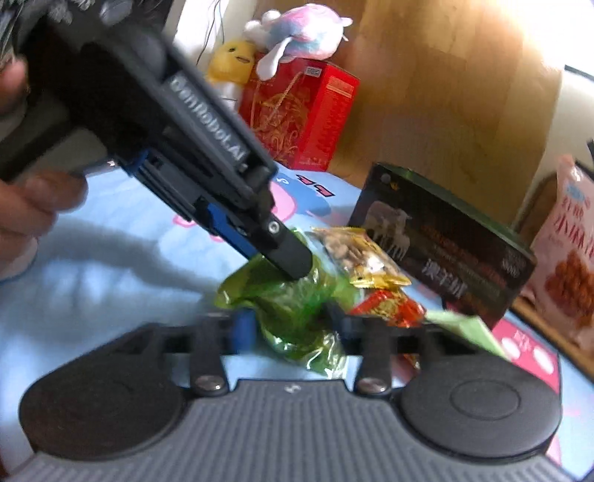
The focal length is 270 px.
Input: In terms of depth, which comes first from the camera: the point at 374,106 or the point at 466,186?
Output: the point at 466,186
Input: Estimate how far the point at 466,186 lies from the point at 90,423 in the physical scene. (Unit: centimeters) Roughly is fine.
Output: 51 cm
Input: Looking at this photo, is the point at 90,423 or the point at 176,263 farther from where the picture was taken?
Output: the point at 176,263
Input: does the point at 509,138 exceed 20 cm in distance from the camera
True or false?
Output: true
